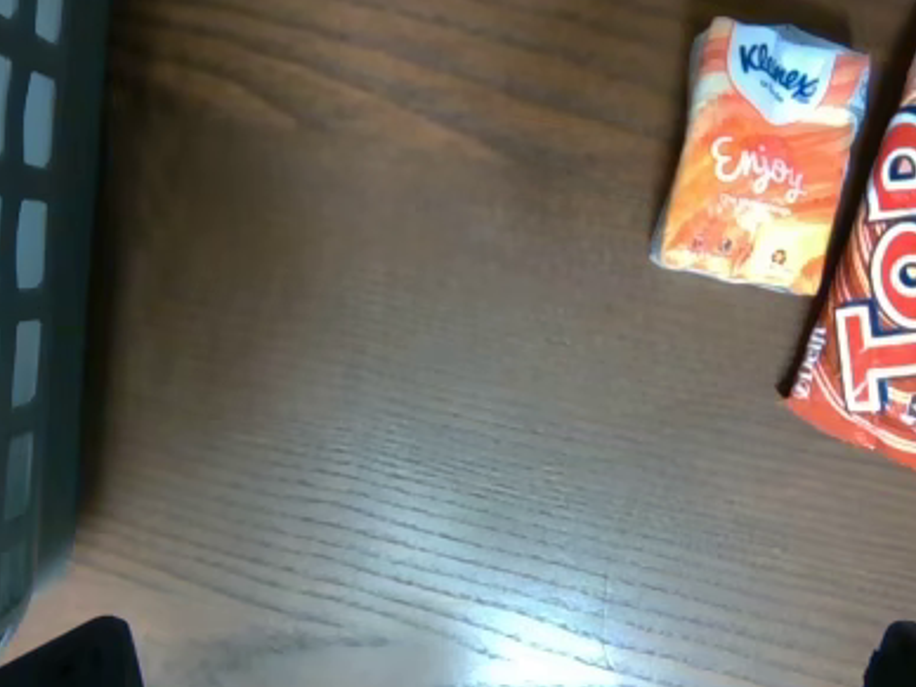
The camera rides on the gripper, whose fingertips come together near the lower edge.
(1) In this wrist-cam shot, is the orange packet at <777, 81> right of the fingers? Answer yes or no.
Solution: Yes.
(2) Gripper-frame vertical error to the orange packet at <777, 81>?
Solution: Move the gripper 56 mm up.
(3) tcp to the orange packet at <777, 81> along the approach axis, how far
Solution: It's 170 mm.
